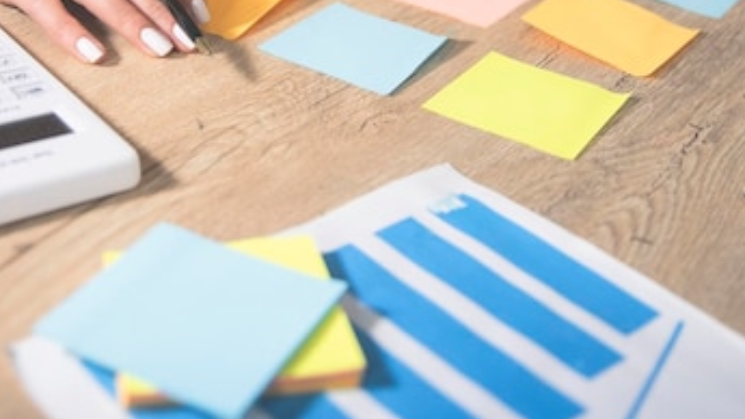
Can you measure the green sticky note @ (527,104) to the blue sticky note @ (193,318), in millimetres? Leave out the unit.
204
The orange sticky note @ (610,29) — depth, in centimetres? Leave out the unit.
71.7
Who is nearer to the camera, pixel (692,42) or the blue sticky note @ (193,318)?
blue sticky note @ (193,318)
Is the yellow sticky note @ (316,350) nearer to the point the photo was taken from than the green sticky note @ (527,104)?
Yes
